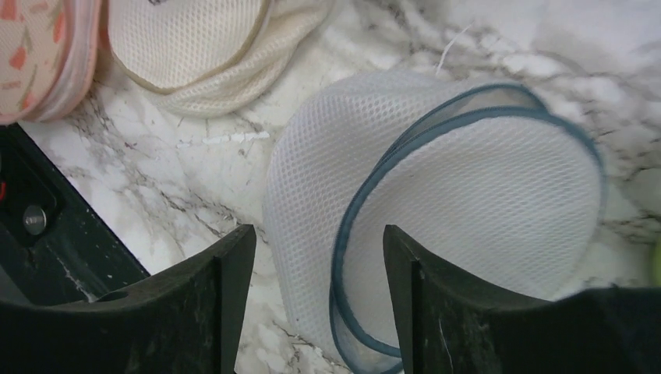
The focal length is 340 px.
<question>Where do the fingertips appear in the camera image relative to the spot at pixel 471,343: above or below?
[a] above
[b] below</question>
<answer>[a] above</answer>
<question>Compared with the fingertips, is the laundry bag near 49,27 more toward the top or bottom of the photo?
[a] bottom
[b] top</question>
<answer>[b] top</answer>
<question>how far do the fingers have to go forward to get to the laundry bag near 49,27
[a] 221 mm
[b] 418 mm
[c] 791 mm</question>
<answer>[a] 221 mm</answer>
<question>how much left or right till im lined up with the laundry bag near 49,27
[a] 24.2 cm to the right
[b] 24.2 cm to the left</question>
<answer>[b] 24.2 cm to the left</answer>
